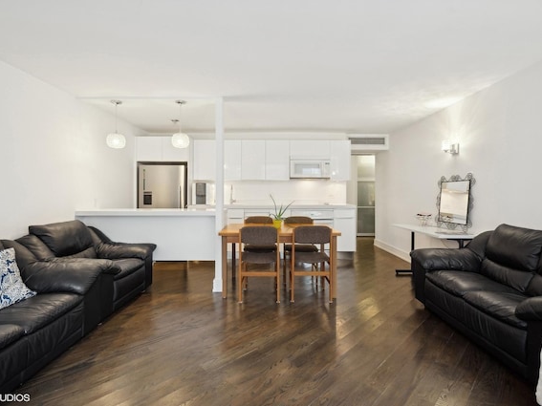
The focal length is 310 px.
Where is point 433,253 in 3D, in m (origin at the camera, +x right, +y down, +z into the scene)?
(1.80, 0.56, 3.52)

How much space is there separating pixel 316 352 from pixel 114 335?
182 cm

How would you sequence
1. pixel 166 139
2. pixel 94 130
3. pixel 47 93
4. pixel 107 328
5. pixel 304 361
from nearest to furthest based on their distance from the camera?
pixel 304 361 < pixel 107 328 < pixel 47 93 < pixel 94 130 < pixel 166 139

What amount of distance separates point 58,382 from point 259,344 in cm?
148

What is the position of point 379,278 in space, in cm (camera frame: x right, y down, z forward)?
(165, 115, 478)

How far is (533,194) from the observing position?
3305 mm

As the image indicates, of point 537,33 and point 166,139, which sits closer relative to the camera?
point 537,33

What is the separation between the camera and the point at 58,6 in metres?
2.11

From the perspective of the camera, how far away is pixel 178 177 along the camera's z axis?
5930mm

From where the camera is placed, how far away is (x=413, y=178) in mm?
5820

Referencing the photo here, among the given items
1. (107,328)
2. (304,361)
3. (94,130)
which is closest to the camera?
(304,361)

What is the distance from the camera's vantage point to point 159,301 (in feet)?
11.9

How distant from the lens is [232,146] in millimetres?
6255

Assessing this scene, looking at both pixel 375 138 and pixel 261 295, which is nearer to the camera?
pixel 261 295

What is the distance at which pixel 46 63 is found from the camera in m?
3.05

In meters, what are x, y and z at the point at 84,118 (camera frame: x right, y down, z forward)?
(-2.73, -1.23, 4.38)

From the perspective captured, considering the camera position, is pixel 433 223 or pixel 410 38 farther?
pixel 433 223

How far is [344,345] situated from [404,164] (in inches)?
176

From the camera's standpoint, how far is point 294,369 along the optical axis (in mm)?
2288

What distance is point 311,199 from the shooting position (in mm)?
6743

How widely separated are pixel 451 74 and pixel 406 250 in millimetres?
3488

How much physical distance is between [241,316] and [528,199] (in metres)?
3.27

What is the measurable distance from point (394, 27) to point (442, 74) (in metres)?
1.38
